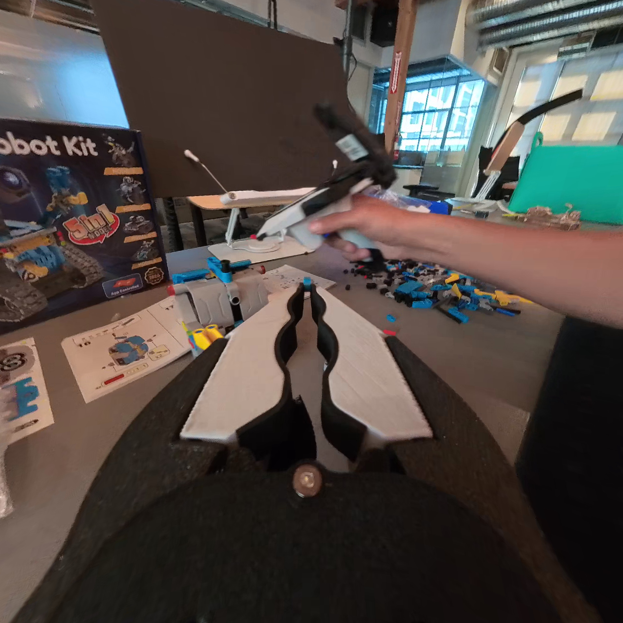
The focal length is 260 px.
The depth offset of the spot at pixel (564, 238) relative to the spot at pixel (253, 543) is 0.23 m.
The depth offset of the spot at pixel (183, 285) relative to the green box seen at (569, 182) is -0.86 m.
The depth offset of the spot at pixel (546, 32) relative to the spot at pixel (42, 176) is 3.75 m.
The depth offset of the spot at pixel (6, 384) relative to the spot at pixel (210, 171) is -0.19 m.
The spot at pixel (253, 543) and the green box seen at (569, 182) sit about 1.56 m from each other.
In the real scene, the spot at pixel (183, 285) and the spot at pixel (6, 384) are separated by 0.23 m, point to point.
